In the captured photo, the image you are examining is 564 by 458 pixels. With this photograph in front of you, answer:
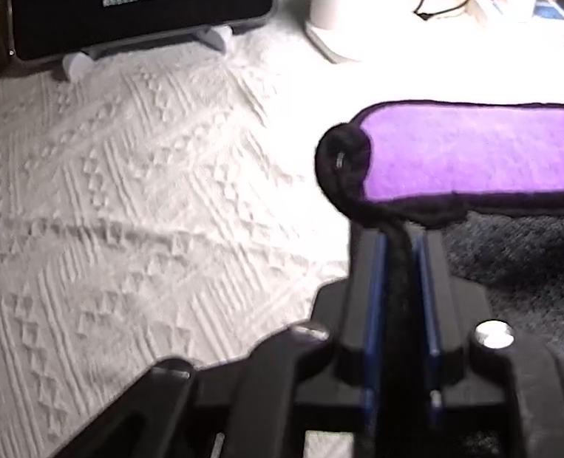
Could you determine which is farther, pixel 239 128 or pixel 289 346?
pixel 239 128

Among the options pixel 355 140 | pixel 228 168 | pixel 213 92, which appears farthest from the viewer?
pixel 213 92

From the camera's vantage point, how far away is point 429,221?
133mm

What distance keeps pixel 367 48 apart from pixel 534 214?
0.266 m

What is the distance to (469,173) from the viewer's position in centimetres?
26.1

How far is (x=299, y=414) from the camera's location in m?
0.075

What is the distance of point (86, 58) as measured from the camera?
1.189ft

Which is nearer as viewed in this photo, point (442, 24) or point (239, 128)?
point (239, 128)

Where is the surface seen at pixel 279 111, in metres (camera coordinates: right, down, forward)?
(-0.003, -0.082, 0.313)

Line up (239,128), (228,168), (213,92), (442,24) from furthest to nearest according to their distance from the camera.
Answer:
1. (442,24)
2. (213,92)
3. (239,128)
4. (228,168)

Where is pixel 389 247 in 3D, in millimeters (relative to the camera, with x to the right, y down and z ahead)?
(30, 6, 126)

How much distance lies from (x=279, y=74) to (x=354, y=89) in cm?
6.1

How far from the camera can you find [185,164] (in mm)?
286

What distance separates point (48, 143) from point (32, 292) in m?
0.126

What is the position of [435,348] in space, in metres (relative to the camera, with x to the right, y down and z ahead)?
(0.026, 0.022, 0.075)

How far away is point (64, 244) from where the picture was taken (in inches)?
9.81

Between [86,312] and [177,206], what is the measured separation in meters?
0.083

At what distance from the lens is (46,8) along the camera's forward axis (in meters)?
0.337

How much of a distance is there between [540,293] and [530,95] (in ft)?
0.850

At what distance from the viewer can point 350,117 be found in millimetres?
304

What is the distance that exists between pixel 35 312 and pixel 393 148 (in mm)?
240

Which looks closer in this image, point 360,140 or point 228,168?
point 360,140

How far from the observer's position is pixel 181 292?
22.9cm
